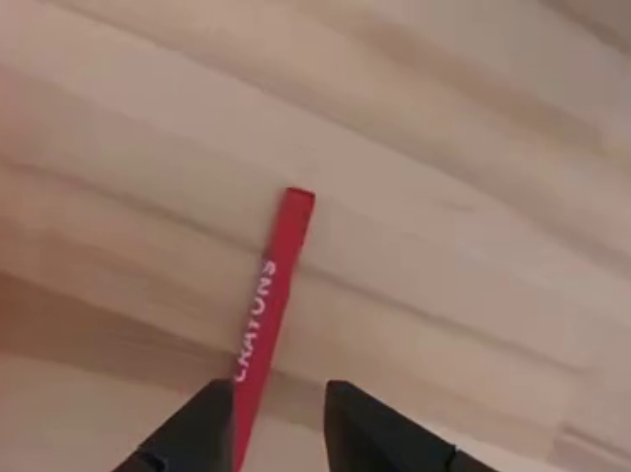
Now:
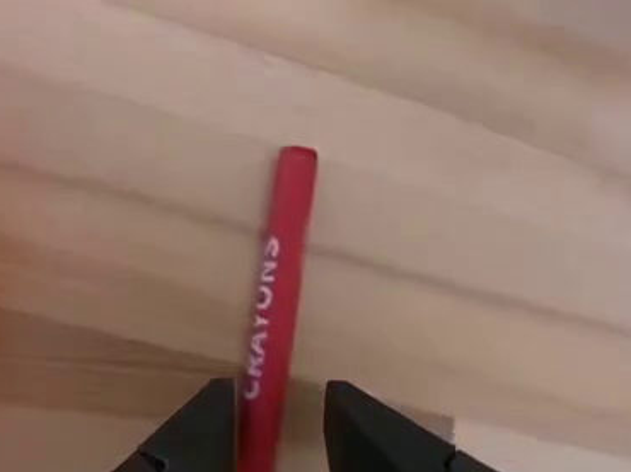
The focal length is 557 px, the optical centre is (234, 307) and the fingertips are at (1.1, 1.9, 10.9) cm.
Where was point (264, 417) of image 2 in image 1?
[248, 398]
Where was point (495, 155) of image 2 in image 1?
[464, 205]
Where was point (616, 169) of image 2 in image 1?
[564, 226]
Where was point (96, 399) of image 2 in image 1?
[116, 367]
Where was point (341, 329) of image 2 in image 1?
[320, 336]
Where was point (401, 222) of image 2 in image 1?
[378, 254]
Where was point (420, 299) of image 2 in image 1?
[386, 317]
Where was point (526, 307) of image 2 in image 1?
[472, 332]
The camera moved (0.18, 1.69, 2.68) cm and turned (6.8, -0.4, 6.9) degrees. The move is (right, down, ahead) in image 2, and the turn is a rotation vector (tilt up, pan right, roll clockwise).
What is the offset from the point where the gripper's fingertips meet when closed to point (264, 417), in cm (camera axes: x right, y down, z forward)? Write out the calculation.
Same point in image 1: (248, 398)
Lens distortion: small
Without the rotation = (248, 398) rotated by (-6.8, 0.4, -6.9) degrees = (267, 465)
Disparity in y = 465 − 417 = 48 px
Pixels from centre = 465 − 307 = 158 px
Depth = (focal length × move down − pixels from centre × move ahead) / disparity = (557 × 1.69 − 158 × 2.68) / 48 = (941.33 − 423.44) / 48 = 517.89 / 48 = 10.8 cm
Right of the camera = (x − centre x) × depth / focal length = (264 − 234) × 10.8 / 557 = 0.6 cm
Down from the camera = (y − centre y) × depth / focal length = (417 − 307) × 10.8 / 557 = 2.1 cm
Offset = (right, down, depth) − fingertips = (0.6, 2.1, 10.8) − (1.1, 1.9, 10.9) = (-0.5, 0.2, -0.1) cm
Is that point where the fingertips would close? yes
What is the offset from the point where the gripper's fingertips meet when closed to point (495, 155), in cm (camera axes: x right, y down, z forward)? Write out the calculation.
Same point in image 1: (464, 205)
Lens distortion: small
Without the rotation = (464, 205) rotated by (-6.8, 0.4, -6.9) degrees = (455, 245)
Disparity in y = 245 − 155 = 90 px
Pixels from centre = 245 − 307 = -62 px
Depth = (focal length × move down − pixels from centre × move ahead) / disparity = (557 × 1.69 − (-62) × 2.68) / 90 = (941.33 − (-166.16)) / 90 = 1107.49 / 90 = 12.3 cm
Right of the camera = (x − centre x) × depth / focal length = (495 − 234) × 12.3 / 557 = 5.8 cm
Down from the camera = (y − centre y) × depth / focal length = (155 − 307) × 12.3 / 557 = -3.4 cm
Offset = (right, down, depth) − fingertips = (5.8, -3.4, 12.3) − (1.1, 1.9, 10.9) = (4.7, -5.3, 1.4) cm
Is that point where the fingertips would close? no
